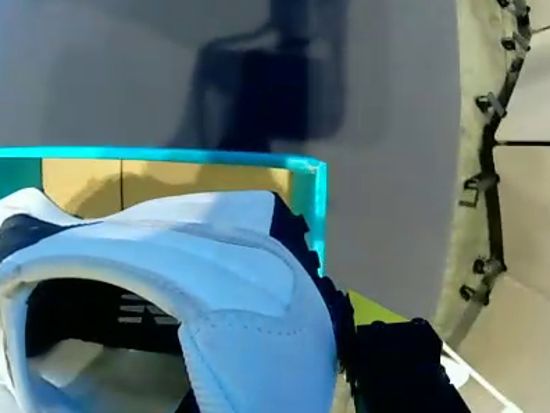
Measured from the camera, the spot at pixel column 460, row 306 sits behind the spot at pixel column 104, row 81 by 38.4 inches.
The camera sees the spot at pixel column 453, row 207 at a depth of 14.6 inches.
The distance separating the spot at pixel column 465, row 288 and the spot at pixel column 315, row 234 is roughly 57.4 inches.
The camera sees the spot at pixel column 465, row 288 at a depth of 49.1 inches.
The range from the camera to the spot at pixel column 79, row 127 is 12.5 inches.
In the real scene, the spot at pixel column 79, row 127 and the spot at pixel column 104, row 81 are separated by 2.7 inches, point to point.
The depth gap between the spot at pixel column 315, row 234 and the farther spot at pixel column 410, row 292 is 6.9 inches.
